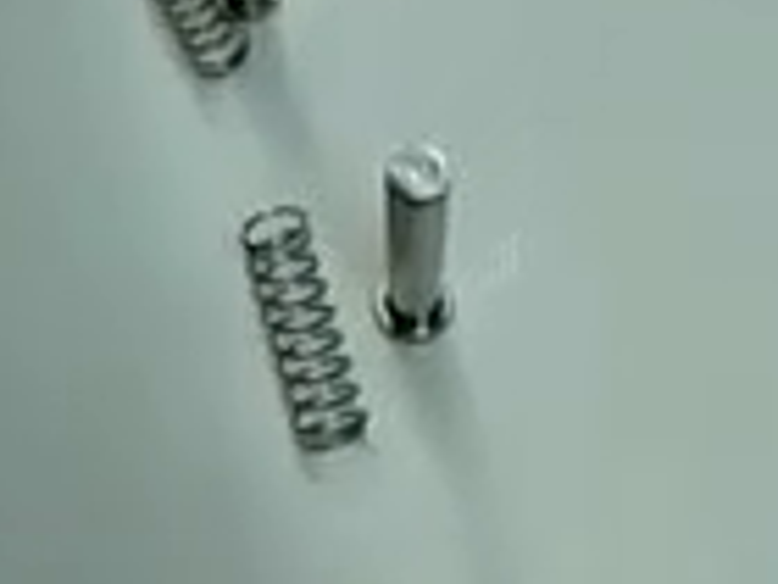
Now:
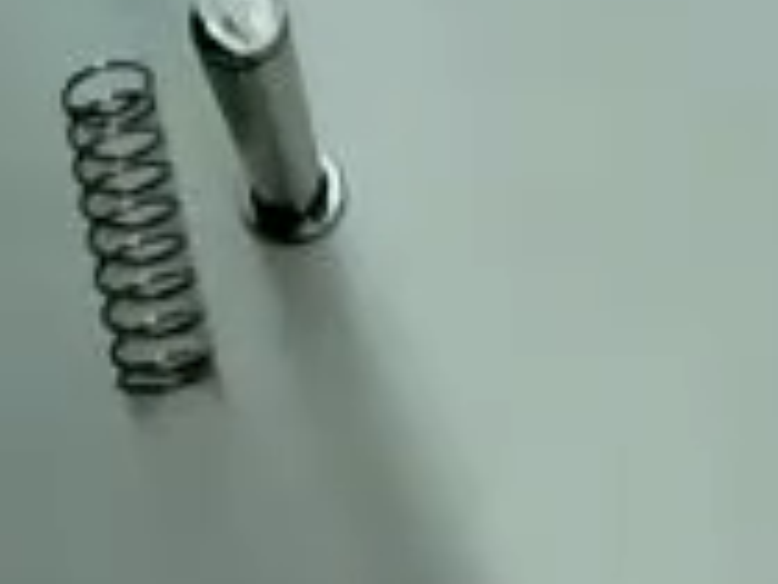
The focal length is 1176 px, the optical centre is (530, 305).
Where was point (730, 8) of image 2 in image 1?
[729, 167]
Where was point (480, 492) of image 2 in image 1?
[568, 521]
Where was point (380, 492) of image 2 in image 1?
[494, 524]
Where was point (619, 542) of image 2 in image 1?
[672, 554]
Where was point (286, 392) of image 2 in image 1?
[419, 453]
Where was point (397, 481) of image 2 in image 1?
[506, 515]
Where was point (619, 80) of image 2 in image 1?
[651, 223]
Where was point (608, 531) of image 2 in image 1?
[663, 547]
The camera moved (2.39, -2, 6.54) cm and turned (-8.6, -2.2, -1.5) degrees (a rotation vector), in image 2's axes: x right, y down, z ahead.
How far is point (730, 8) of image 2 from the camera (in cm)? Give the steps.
Match in image 1: (729, 167)
Lens distortion: too large to triangulate
Estimated depth ≈ 20.4 cm
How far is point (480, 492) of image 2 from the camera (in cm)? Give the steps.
Match in image 1: (568, 521)
Lens distortion: small
Corrected for the turn = (568, 521) rotated by (8.6, 2.2, 1.5) degrees = (609, 344)
Disparity in y = 344 - 492 = -148 px
Pixels from centre = 344 - 305 = 39 px
Depth = (focal length × move down - pixels from centre × move ahead) / disparity = (1176 × (-2) - 39 × 6.54) / (-148) = (-2352 - 255.06) / (-148) = -2607.06 / (-148) = 17.6 cm
